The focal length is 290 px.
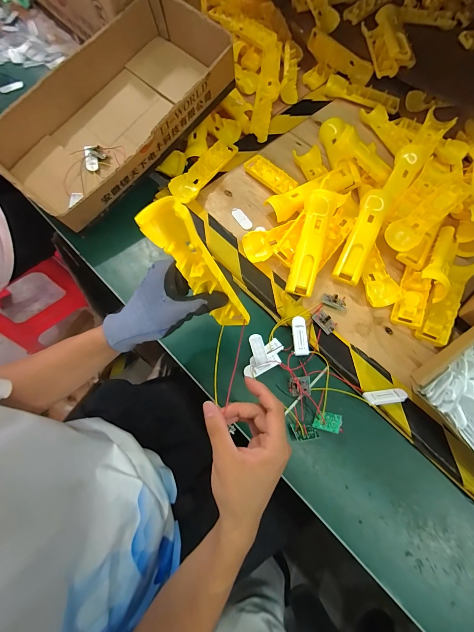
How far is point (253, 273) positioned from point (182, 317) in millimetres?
213

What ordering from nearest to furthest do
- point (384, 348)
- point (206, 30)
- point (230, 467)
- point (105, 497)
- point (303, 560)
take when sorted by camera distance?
1. point (230, 467)
2. point (105, 497)
3. point (384, 348)
4. point (206, 30)
5. point (303, 560)

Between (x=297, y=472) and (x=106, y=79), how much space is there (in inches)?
30.00

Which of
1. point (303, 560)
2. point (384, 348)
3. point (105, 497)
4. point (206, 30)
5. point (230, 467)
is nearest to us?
point (230, 467)

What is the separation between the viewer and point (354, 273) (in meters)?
0.454

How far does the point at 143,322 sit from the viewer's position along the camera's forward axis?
0.313 metres

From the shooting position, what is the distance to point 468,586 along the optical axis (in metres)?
0.344

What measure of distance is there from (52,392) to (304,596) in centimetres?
103.8

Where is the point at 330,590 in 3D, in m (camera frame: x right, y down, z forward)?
(0.291, 0.859, 0.917)

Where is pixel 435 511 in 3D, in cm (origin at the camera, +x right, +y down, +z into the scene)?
(25.5, 25.1, 37.8)

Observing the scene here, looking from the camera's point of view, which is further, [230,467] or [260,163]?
[260,163]

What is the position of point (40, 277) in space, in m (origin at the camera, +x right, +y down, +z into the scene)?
(-0.883, -0.174, 1.302)

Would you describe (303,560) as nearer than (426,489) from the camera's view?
No

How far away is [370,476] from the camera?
0.391 meters

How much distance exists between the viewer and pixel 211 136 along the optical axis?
0.596 metres

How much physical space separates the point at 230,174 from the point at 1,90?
1.841ft

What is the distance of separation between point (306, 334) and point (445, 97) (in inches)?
25.45

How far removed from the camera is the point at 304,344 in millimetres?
432

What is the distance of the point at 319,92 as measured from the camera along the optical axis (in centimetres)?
65.9

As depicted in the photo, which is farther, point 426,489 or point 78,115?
point 78,115

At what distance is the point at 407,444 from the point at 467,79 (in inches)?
31.36

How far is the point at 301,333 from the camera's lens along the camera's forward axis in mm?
436

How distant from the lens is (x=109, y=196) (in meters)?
0.484
